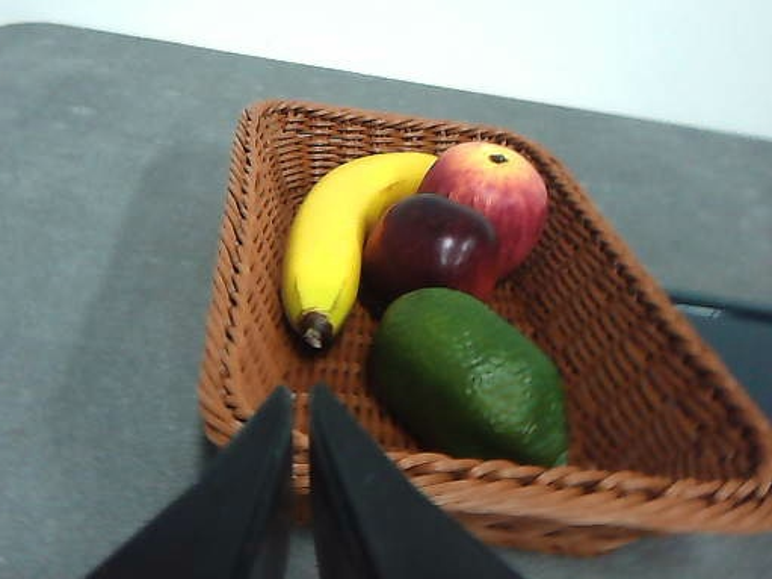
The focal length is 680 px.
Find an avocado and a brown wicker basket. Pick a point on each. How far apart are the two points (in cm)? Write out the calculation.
Avocado: pixel (460, 377), depth ≈ 24.5 cm
Brown wicker basket: pixel (671, 452), depth ≈ 25.3 cm
Difference across the image ≈ 8.5 cm
Depth difference = 25.3 - 24.5 = 0.8 cm
Distance = √(difference across the image² + depth difference²) = √(8.5² + 0.8²) = 8.5 cm
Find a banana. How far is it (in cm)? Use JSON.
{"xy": [348, 198], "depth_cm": 35.8}
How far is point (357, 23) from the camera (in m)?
0.697
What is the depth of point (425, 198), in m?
0.326
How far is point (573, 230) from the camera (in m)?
0.360
